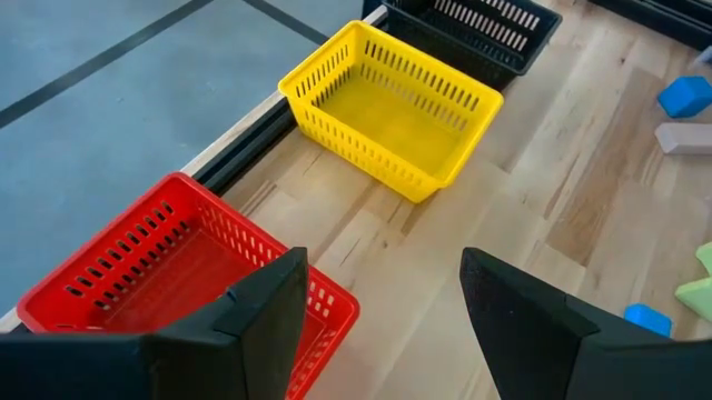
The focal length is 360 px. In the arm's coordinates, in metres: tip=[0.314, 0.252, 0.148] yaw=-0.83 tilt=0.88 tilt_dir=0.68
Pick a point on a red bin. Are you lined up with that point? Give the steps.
Red bin: pixel (167, 267)
Where the gripper would land if lowered straight down: (357, 349)
Offset right in the image ≈ -0.139 m
Offset up in the image ≈ 0.053 m
Image right, in the arm's axes = (cos(yaw), sin(yaw)) = (cos(-0.83), sin(-0.83)) = (0.675, -0.738)
Image up, in the arm's axes = (-sin(yaw), cos(yaw)) = (0.738, 0.675)
Move = offset right × image right + offset up × image up = -0.139 × (0.675, -0.738) + 0.053 × (0.738, 0.675) = (-0.055, 0.138) m
Goal = tip + move = (0.314, 0.252) + (-0.055, 0.138) = (0.259, 0.390) m
Length of the move = √((-0.055)² + 0.138²) = 0.149 m
Lined up (within 0.02 m)? 0.149 ≥ 0.02, so no
